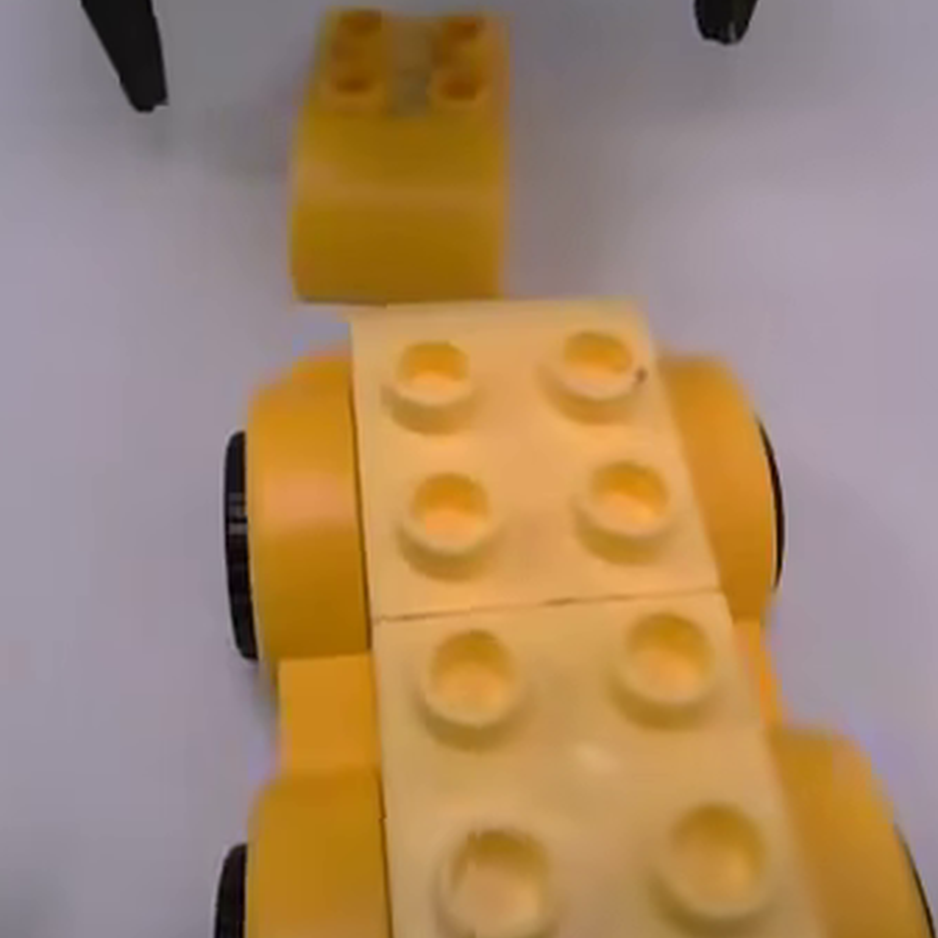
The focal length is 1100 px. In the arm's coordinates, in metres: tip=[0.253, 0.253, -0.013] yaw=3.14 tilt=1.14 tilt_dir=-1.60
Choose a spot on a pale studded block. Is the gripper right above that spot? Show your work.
Pale studded block: at (521, 466)
Going straight down, the gripper lands at: (487, 830)
Gap right in the image ≈ 0.003 m
Gap up in the image ≈ 0.030 m
Image right, in the arm's axes = (cos(yaw), sin(yaw)) = (cos(3.14), sin(3.14)) = (-1.000, 0.002)
Image up, in the arm's axes = (-sin(yaw), cos(yaw)) = (-0.002, -1.000)
Move = gap right × image right + gap up × image up = 0.003 × (-1.000, 0.002) + 0.030 × (-0.002, -1.000) = (-0.003, -0.030) m
Goal = tip + move = (0.253, 0.253) + (-0.003, -0.030) = (0.250, 0.223) m
Distance to move = √((-0.003)² + (-0.030)²) = 0.030 m
Lined up (within 0.02 m)? 0.030 ≥ 0.02, so no
